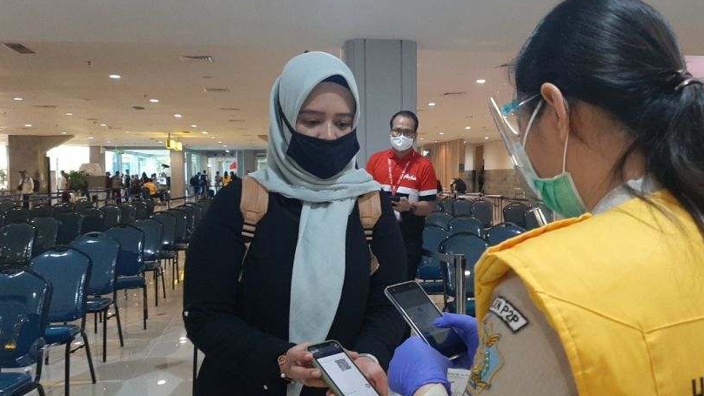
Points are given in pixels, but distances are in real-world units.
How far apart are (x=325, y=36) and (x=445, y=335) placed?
590 centimetres

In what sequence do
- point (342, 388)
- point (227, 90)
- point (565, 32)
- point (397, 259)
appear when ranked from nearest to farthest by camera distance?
1. point (565, 32)
2. point (342, 388)
3. point (397, 259)
4. point (227, 90)

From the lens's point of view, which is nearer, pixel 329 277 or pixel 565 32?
pixel 565 32

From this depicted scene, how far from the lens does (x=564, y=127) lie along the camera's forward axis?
70 cm

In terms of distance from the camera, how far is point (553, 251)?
54cm

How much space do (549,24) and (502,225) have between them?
4.98 meters

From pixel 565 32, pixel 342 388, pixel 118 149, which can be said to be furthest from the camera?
pixel 118 149

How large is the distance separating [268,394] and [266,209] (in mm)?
442

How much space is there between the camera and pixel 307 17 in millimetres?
5793

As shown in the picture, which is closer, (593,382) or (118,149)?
(593,382)

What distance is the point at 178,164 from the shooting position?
3241cm

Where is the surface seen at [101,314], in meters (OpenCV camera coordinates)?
(-2.35, 1.10, 5.33)

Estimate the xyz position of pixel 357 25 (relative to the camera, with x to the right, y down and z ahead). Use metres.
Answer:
(0.06, -1.88, 6.13)

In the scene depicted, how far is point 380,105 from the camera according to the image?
6845mm

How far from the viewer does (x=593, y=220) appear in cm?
59

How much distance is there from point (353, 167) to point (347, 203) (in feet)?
0.50

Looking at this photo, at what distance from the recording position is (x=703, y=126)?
0.64 meters

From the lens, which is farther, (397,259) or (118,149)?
(118,149)

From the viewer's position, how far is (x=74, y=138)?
27.5m

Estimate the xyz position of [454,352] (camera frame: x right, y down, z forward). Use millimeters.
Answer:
(209, 313, 1117)

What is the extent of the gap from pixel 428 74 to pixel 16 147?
21.3m

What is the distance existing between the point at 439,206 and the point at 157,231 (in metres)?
4.94

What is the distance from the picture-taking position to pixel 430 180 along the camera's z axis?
459 centimetres
